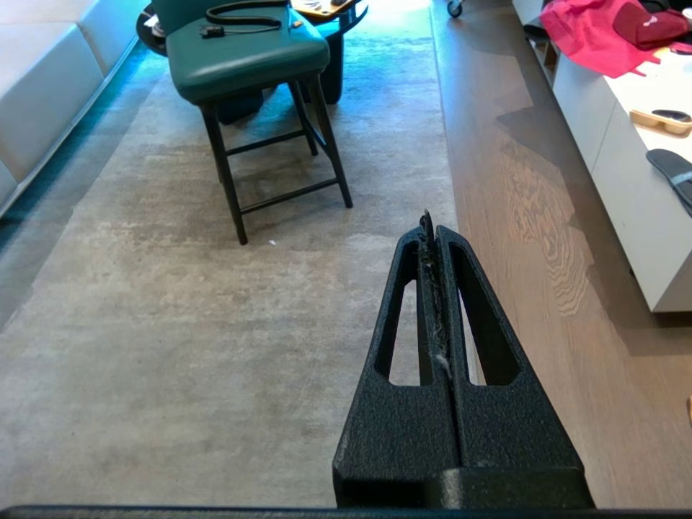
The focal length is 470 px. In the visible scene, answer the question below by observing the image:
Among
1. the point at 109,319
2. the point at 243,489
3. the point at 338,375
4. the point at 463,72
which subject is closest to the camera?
the point at 243,489

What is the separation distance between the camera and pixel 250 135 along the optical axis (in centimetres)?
210.0

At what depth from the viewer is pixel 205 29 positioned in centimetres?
132.8

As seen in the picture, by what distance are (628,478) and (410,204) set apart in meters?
1.07

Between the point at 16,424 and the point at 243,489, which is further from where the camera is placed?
the point at 16,424

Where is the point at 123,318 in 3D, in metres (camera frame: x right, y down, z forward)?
(-0.685, 0.183, 1.517)

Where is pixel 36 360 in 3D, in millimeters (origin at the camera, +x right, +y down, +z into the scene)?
(-903, 296, 1453)

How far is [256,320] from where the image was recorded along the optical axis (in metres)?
1.45

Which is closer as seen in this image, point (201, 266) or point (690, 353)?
point (690, 353)

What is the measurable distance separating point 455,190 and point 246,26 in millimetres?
879

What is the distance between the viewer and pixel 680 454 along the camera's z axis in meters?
1.03

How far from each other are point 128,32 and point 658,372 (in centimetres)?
277.9

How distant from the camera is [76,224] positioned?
183.7 cm

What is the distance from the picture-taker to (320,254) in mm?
1592

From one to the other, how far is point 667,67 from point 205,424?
1.65m

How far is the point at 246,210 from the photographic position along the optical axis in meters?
1.60

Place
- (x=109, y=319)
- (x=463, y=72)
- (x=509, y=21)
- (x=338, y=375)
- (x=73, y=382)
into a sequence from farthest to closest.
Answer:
(x=509, y=21) > (x=463, y=72) > (x=109, y=319) > (x=73, y=382) > (x=338, y=375)

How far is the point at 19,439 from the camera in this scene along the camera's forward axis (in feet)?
4.25

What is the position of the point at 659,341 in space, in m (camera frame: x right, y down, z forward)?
(0.881, 0.230, 1.224)

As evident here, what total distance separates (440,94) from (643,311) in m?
1.36

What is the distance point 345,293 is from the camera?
147.2 cm

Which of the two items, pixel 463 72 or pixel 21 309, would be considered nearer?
pixel 21 309

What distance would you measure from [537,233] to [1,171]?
187.7cm
